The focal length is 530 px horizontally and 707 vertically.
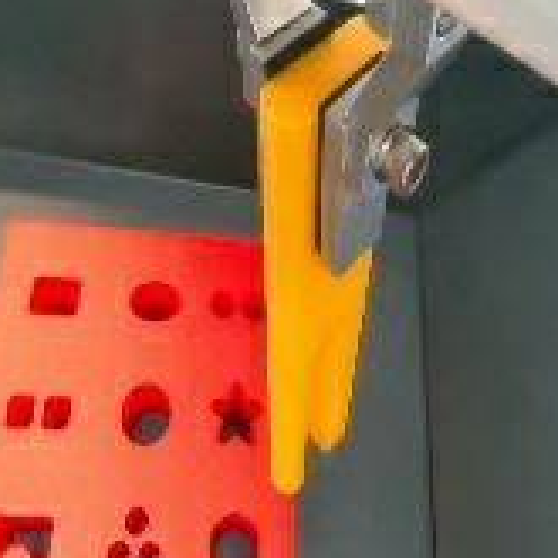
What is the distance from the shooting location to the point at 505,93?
17.59 inches

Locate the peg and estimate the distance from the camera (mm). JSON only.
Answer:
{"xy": [306, 282], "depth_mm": 158}

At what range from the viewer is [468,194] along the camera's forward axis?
1.642 ft

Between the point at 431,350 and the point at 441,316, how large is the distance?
1.01 inches

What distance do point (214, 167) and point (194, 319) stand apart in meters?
0.14

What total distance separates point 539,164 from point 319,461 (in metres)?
0.27

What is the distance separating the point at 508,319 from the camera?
0.43m

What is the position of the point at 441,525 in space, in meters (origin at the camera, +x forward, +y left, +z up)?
(0.417, -0.132, -0.151)

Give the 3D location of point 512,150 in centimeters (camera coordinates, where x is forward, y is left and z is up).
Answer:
(48.0, -21.4, 8.8)

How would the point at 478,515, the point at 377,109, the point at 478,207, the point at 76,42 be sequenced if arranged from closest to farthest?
the point at 377,109 < the point at 478,515 < the point at 76,42 < the point at 478,207

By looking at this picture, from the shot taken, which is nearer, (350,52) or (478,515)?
(350,52)

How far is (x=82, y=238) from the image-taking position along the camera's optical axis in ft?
1.40

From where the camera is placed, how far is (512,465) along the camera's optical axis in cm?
39.3

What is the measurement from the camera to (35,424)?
371 millimetres

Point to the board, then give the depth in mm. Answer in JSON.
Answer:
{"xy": [136, 424], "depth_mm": 416}

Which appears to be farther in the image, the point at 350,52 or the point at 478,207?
the point at 478,207

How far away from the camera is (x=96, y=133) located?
0.49 metres

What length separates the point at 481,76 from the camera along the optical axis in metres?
0.44

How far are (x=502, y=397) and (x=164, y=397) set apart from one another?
0.876 ft
